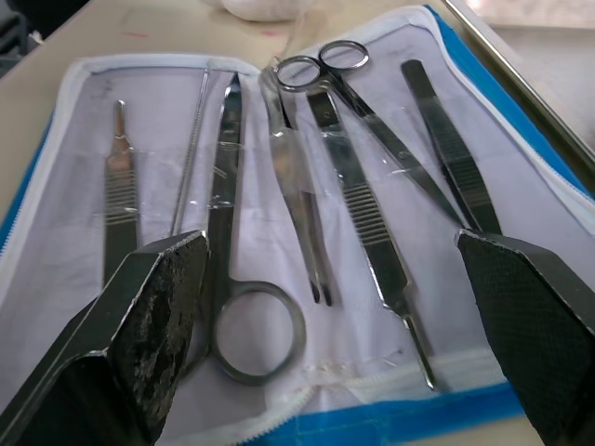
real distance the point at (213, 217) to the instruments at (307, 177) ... 35 mm
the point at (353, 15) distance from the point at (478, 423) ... 226 mm
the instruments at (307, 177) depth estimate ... 125 mm
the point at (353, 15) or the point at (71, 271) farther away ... the point at (353, 15)
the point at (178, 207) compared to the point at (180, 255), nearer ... the point at (180, 255)
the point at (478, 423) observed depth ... 79 mm
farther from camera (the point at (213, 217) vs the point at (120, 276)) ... the point at (213, 217)
